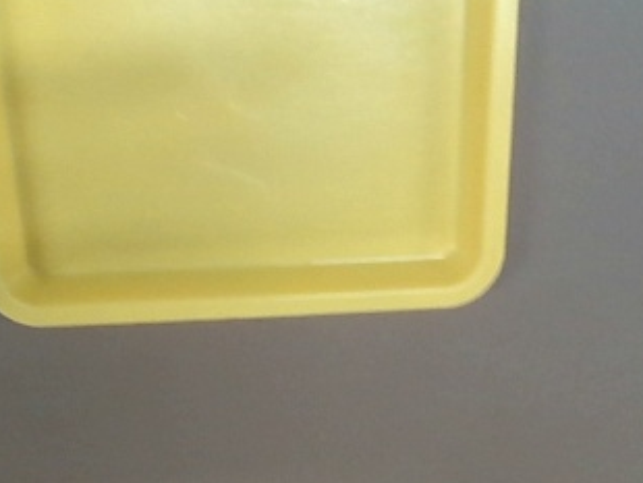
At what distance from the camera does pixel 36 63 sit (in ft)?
1.578

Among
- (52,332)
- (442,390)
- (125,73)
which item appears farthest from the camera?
(442,390)

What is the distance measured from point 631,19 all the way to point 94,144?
0.341m

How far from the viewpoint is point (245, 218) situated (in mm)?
522

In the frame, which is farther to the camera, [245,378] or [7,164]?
[245,378]

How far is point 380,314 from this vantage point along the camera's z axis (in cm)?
54.9

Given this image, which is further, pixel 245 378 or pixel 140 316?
pixel 245 378

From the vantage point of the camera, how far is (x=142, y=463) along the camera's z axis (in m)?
0.572

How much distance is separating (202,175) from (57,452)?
231 mm

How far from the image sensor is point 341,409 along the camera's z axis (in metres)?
0.569

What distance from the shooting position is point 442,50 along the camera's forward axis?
1.631 ft

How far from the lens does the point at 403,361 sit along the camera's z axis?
0.562 meters

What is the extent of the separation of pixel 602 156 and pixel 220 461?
1.100ft

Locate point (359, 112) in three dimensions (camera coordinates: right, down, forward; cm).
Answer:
(2.3, -8.0, 50.5)

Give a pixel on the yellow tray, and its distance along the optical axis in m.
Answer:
[225, 88], 0.494 m

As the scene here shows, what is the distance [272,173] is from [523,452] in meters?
0.278

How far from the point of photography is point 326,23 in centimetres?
48.7

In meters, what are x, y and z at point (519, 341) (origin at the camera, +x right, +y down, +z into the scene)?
(0.137, 0.069, 0.563)
